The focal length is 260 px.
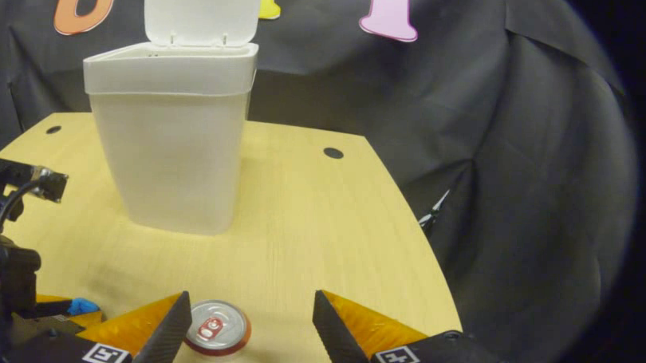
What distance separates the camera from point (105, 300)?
7.88 inches

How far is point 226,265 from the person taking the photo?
1.060 feet

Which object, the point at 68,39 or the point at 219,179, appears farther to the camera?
the point at 68,39

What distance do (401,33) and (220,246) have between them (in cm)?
69.9

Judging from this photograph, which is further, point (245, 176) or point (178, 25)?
point (245, 176)

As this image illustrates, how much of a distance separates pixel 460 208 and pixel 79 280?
1080 mm

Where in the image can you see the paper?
[84,305]

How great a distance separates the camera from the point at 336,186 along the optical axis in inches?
21.84

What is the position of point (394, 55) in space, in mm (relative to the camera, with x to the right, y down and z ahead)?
(223, -387, 608)

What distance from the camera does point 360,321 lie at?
0.361 ft

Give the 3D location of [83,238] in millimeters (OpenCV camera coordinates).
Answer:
(-363, 104, 252)

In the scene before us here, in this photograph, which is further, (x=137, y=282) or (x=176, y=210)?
(x=176, y=210)

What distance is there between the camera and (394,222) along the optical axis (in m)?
0.501

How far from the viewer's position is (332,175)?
58.7cm

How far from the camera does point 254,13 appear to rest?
30.2cm

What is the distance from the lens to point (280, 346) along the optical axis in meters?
0.246

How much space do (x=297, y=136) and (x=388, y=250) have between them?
43.1 centimetres

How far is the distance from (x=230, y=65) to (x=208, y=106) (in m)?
0.053

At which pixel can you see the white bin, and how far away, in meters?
(175, 137), 0.239 meters
